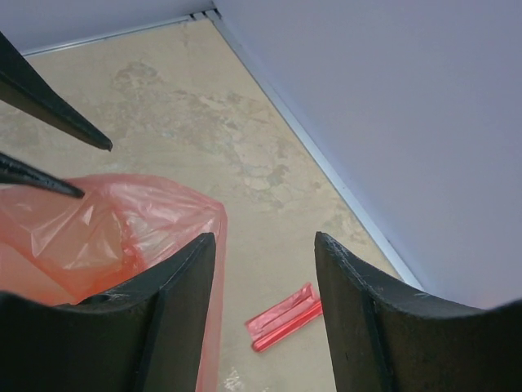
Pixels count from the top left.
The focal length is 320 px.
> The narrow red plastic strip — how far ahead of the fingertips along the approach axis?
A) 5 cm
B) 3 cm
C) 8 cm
C)
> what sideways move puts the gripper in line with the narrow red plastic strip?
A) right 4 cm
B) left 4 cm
A)
